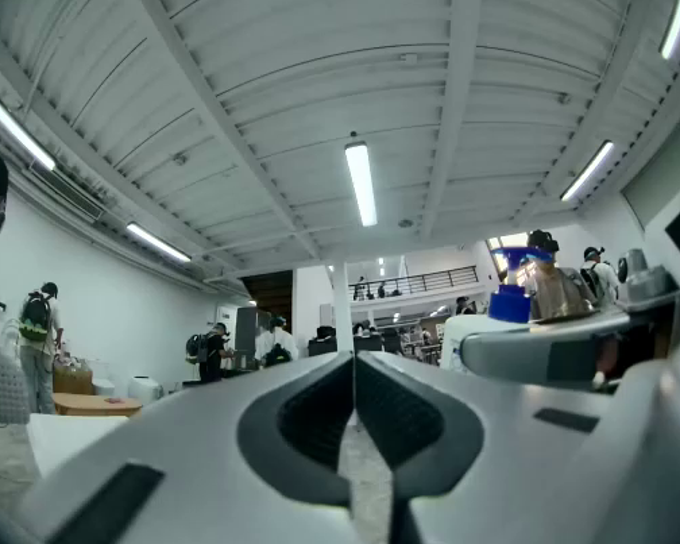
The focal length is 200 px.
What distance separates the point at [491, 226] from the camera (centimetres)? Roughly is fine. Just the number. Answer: 308
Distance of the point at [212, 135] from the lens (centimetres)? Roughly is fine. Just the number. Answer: 147
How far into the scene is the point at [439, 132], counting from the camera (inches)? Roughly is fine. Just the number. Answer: 60
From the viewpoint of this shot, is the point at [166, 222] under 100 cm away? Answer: No
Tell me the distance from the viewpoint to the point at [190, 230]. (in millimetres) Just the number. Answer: 2747
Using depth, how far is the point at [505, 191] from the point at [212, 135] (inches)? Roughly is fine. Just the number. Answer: 148
